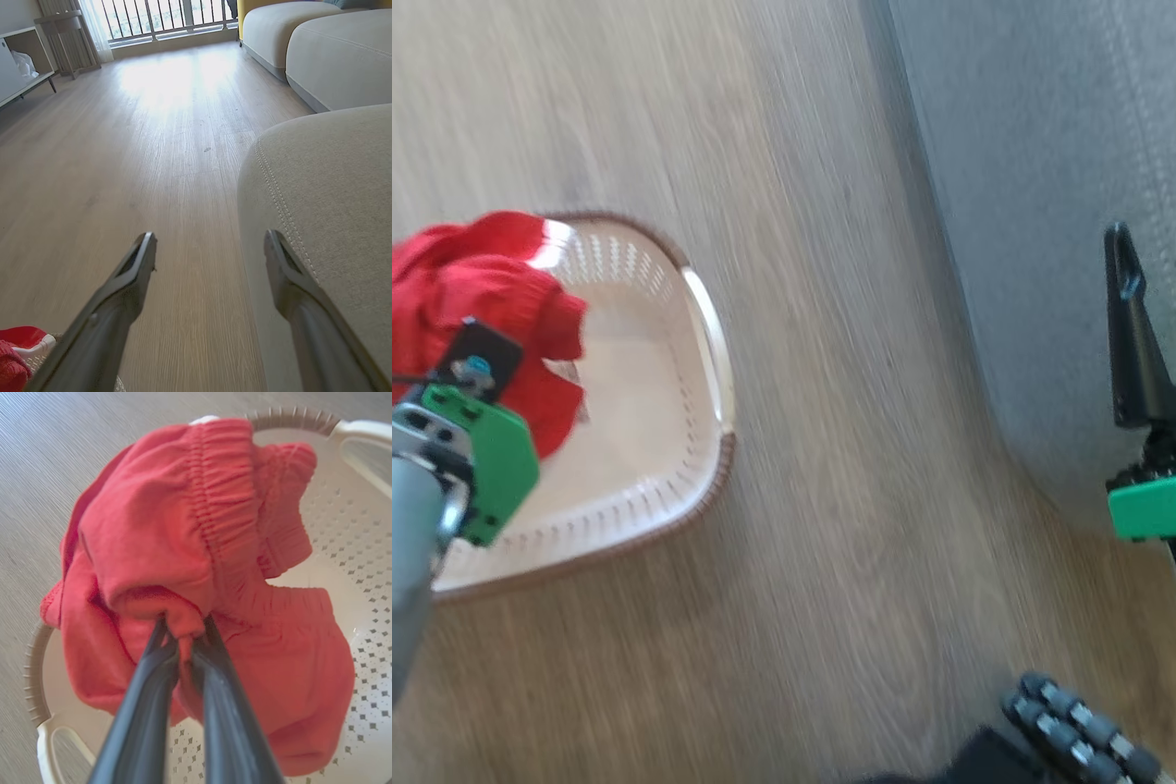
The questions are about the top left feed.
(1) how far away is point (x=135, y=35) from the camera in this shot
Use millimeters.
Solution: Maybe 3106 mm.
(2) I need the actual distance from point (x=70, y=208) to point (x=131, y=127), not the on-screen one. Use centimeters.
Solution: Estimated: 63.3 cm.
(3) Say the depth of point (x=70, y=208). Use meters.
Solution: That's 0.938 m.
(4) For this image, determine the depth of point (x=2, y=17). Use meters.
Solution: Maybe 2.164 m.
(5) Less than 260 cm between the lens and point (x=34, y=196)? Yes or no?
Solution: yes
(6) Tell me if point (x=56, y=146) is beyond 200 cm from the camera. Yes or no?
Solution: no
